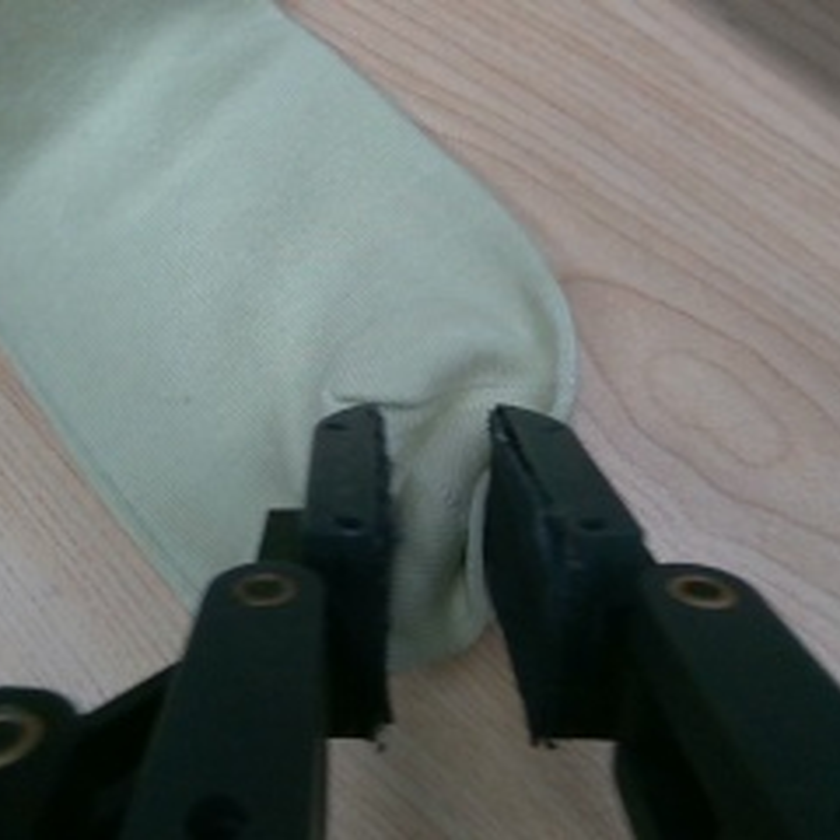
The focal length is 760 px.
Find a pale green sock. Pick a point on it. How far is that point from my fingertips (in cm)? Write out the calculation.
Where the fingertips would meet: at (429, 463), depth ~ 11.2 cm
Pale green sock: at (239, 267), depth ~ 11.2 cm
Ahead = object depth - fingertip depth = 11.2 - 11.2 = 0.0 cm
Right of the fingertips ~ -2.8 cm
Down from the fingertips ~ -2.9 cm
Total distance = sqrt(ahead**2 + right**2 + down**2) = sqrt(0.0**2 + (-2.8)**2 + (-2.9)**2) = 4.0 cm
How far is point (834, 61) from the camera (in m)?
0.133
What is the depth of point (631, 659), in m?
0.063
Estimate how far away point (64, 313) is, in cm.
11.8
